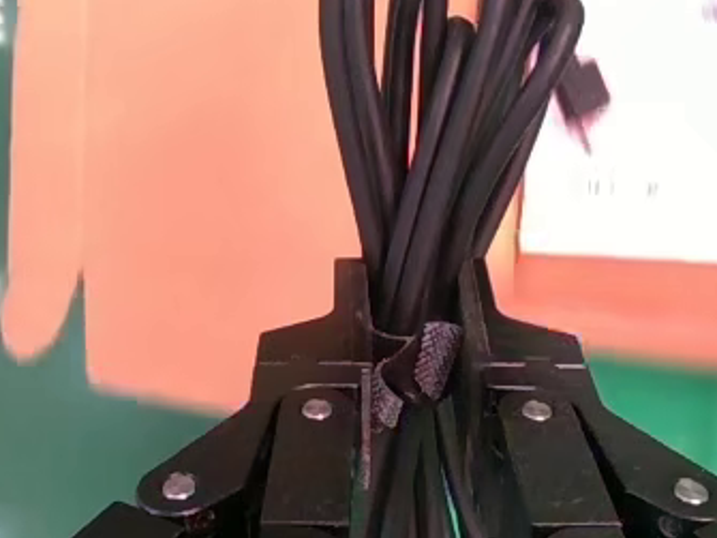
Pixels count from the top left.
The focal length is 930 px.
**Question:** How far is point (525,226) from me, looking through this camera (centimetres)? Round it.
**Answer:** 31

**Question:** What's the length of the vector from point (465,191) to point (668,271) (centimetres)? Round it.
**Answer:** 15

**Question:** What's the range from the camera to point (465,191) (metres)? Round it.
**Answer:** 0.15

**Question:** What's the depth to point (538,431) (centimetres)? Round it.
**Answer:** 12

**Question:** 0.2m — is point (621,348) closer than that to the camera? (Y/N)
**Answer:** N

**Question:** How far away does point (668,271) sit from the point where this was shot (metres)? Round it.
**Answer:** 0.28

